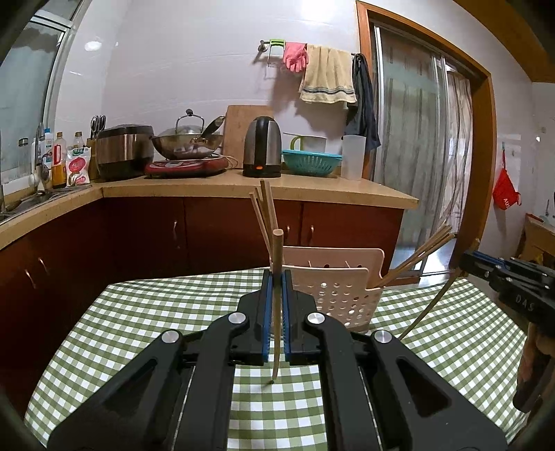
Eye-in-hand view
Could you work out the distance between point (313, 287) and point (447, 275) (inches)?
85.6 inches.
For this image, is point (280, 99) less than 60 inches away from the camera? True or false?
True.
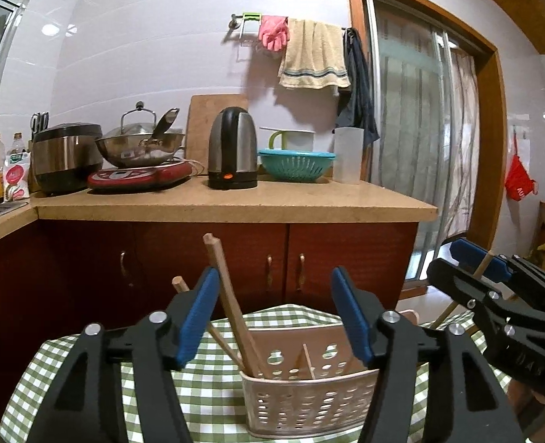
Could you work out the distance between point (450, 93) and point (360, 343) (inches)?
70.7 inches.
For this image, is point (262, 356) less than 3 inches away from the camera? True or false?
False.
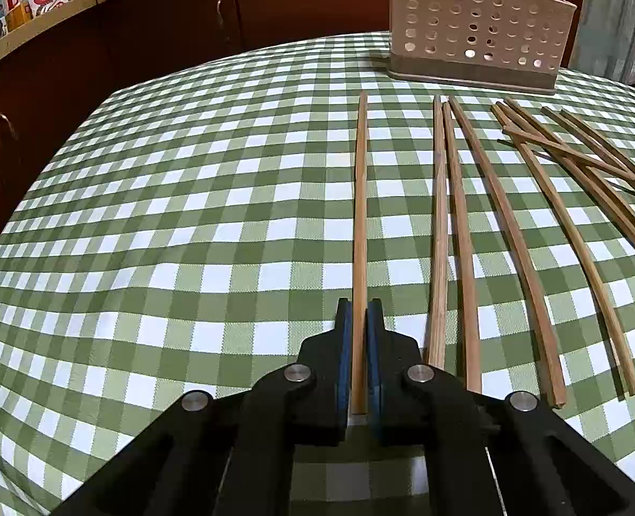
Could you work out the distance between point (561, 290) and point (192, 160) (inches)?
9.5 inches.
For this image, is point (508, 157) less than 3 inches away from the camera? True or false?
False.
